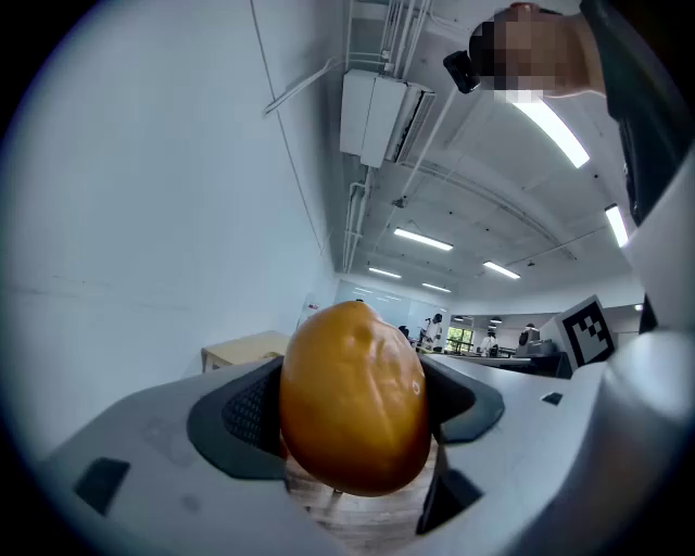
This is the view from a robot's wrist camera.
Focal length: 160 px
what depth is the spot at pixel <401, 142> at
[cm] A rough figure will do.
129 centimetres
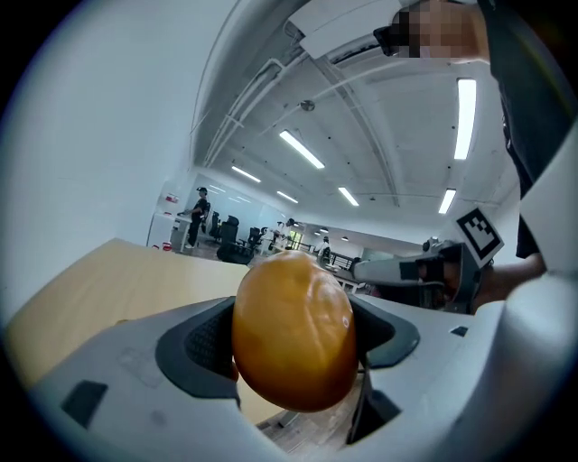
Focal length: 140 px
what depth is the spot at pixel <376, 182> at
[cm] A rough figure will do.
351 centimetres
